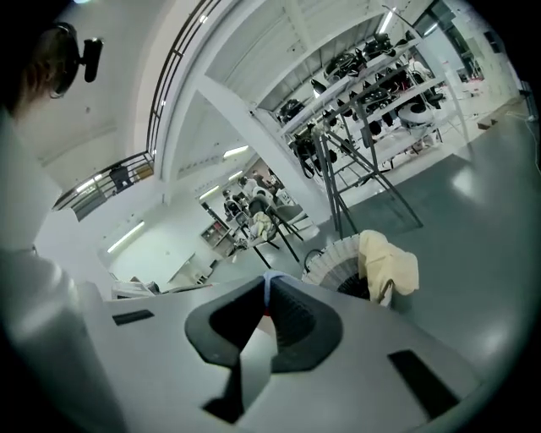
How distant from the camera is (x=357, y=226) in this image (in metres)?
1.068

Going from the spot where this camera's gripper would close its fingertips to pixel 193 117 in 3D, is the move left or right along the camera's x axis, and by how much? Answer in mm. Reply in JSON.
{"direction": "left", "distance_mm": 1178}

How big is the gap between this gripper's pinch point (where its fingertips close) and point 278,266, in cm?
148.5

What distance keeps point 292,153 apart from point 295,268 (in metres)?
1.215

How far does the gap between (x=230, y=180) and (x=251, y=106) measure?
4.151 metres

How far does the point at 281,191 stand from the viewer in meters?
2.770

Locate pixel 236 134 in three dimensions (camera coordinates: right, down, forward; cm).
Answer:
(-104.2, -240.0, 339.0)

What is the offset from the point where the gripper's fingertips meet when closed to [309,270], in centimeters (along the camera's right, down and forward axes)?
(20.0, 22.7, 48.8)

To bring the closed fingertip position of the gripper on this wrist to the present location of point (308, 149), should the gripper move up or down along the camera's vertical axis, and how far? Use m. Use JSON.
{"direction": "up", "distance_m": 0.708}

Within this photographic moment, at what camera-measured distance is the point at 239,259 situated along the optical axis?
260.9cm

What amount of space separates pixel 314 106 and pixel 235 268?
2.763 metres

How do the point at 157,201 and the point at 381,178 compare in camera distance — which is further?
the point at 157,201

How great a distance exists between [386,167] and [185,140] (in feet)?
11.328

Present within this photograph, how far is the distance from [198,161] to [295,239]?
338.6cm

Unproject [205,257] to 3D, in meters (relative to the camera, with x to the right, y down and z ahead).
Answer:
(-2.016, 1.340, 3.588)

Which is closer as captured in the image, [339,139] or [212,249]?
[339,139]

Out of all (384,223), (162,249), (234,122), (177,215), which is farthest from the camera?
(177,215)

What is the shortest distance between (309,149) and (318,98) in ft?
1.645

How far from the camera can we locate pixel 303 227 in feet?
6.290

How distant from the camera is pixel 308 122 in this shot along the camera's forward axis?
1483 millimetres

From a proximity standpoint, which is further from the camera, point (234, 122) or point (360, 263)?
point (234, 122)

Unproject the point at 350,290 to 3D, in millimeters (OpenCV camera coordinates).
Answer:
(460, 444, 608)

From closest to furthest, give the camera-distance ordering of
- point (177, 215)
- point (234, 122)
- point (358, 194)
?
point (234, 122), point (358, 194), point (177, 215)

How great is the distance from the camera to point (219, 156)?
155.33 inches

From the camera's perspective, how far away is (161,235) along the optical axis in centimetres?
293.9

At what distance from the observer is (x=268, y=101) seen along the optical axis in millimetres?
1229

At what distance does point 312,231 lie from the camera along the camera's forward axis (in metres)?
1.555
